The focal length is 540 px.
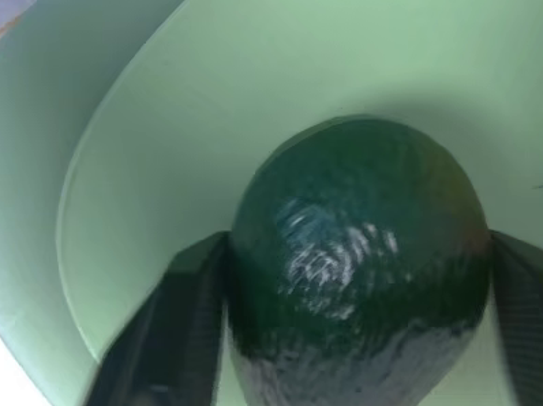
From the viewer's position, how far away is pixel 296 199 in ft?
0.324

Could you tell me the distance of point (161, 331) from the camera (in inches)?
3.37

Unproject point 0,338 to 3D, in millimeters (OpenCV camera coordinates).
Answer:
(-77, 39, 158)

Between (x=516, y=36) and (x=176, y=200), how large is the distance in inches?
4.15

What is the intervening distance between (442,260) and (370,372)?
1.01 inches

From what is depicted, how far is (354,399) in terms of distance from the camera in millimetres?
105

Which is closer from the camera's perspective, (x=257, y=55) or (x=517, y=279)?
(x=517, y=279)

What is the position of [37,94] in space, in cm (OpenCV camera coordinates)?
(-6.1, -2.8, 14.5)

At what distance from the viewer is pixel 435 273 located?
97 mm

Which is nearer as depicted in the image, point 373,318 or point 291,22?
point 373,318

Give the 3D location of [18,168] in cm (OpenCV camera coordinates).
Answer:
(-6.7, -0.9, 14.9)

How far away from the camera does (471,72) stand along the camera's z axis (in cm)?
14.7

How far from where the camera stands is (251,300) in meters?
0.108

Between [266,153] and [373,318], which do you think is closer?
[373,318]

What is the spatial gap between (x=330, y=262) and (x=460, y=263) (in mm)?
26

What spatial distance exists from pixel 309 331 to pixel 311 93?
7.1 centimetres

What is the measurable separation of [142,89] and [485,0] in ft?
0.314

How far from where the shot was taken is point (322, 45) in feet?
0.473

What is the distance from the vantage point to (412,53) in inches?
5.73

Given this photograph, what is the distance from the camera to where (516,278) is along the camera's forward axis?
0.100 metres

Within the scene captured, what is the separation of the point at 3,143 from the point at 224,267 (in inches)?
2.98
